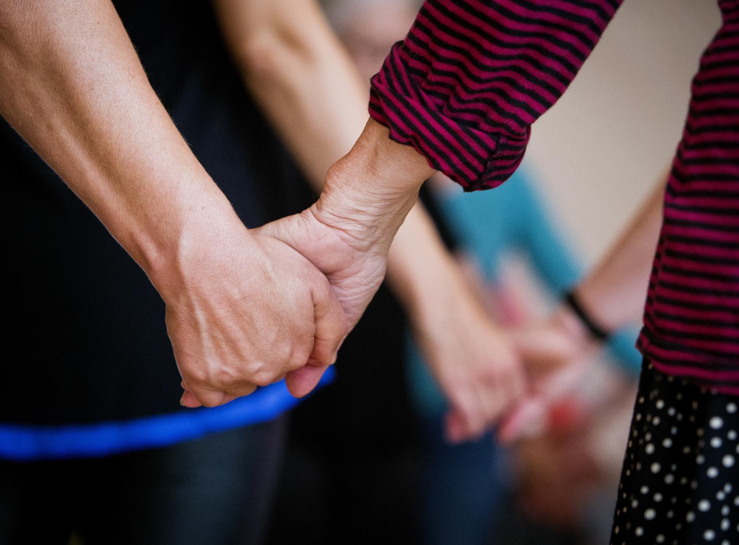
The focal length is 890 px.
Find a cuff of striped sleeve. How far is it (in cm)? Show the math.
Pixel: (442, 129)
Edge pixels: (372, 79), (508, 177)
Size in the image = sqrt((508 - 372)**2 + (177 - 79)**2) = 168 px
Physical size ~ 10.3 cm
Distance = focal length * physical size / size in the image = 890 * 10.3 / 168 = 54.6 cm
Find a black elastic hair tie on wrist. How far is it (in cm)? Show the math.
Pixel: (585, 318)
Edge pixels: (565, 294), (605, 340)
Size in the image = sqrt((605 - 565)**2 + (340 - 294)**2) = 61 px
Physical size ~ 6.1 cm
Distance = focal length * physical size / size in the image = 890 * 6.1 / 61 = 89.0 cm
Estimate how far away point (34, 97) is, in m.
0.58
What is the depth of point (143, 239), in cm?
60.5
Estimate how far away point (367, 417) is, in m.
0.91
